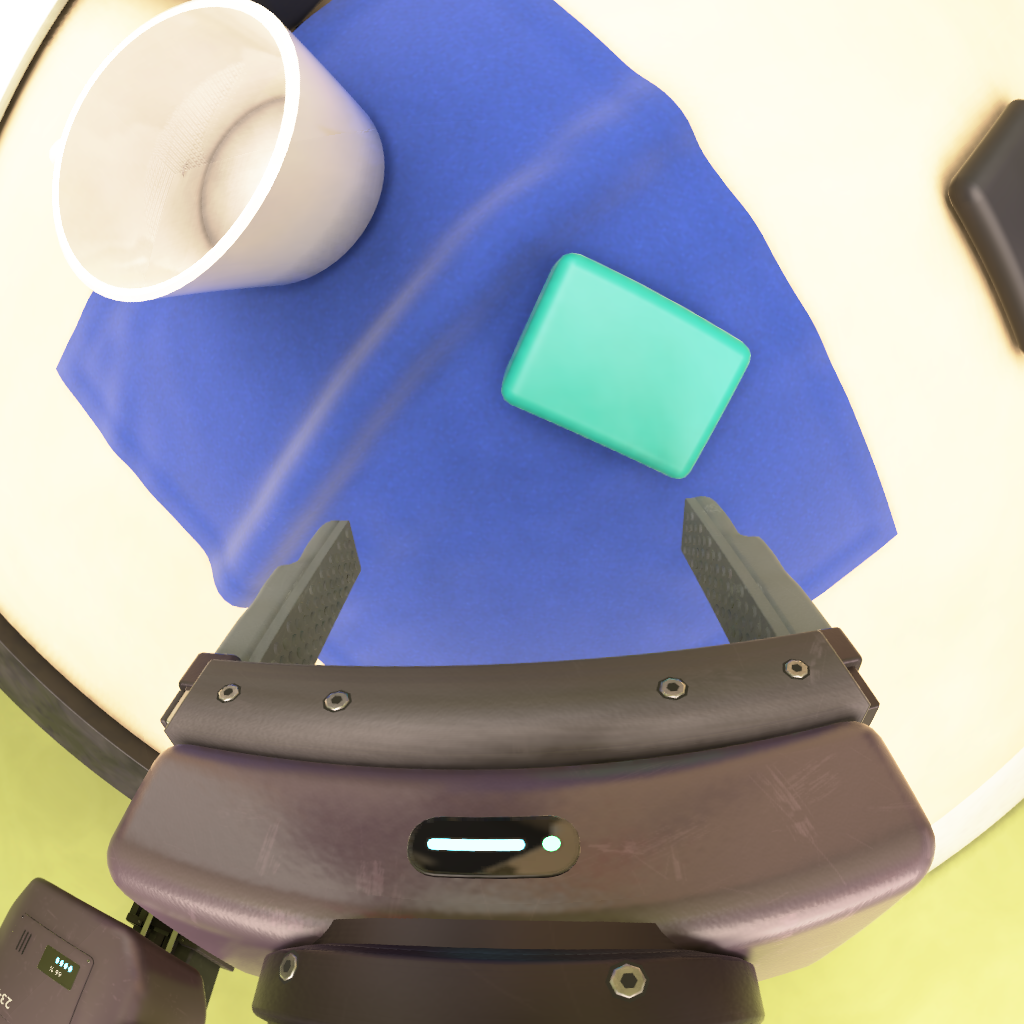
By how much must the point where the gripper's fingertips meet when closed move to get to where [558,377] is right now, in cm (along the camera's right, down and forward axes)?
(1.4, -5.4, 0.5)

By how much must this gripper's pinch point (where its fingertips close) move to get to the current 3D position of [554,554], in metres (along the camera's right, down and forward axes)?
(0.020, 0.014, 0.086)

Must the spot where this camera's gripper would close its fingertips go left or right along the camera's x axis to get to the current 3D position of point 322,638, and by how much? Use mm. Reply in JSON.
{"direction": "left", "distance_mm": 55}

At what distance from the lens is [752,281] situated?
0.190 m

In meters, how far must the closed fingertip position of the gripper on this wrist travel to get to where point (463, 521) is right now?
0.084

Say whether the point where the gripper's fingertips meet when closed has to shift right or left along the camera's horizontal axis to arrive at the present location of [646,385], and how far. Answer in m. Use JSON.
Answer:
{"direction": "right", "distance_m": 0.046}

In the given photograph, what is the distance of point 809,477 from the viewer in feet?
0.750

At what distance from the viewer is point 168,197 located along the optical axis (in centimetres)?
14.7

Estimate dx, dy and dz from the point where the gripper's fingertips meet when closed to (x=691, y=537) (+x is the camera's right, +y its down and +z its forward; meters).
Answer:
(0.054, 0.000, -0.014)

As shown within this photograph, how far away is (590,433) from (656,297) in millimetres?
55

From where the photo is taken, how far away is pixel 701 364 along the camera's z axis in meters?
0.164

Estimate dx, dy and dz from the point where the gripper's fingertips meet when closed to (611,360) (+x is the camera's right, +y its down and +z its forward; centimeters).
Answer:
(3.3, -6.0, 0.2)

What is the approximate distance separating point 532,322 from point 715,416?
2.96 inches

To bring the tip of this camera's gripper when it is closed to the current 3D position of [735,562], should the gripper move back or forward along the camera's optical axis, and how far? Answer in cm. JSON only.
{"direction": "back", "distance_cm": 4.5}

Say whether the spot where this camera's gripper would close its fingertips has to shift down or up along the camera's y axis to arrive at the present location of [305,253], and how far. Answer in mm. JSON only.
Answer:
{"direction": "up", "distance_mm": 100}

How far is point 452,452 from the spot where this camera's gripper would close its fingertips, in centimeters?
7.9

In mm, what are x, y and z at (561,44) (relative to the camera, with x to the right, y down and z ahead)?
(21, -201, 147)

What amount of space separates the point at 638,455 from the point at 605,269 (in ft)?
0.225

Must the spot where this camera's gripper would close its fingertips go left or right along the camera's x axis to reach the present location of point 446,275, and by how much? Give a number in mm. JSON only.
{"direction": "left", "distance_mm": 28}

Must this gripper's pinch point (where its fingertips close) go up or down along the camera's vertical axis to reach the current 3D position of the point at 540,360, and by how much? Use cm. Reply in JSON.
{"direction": "up", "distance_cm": 6.0}
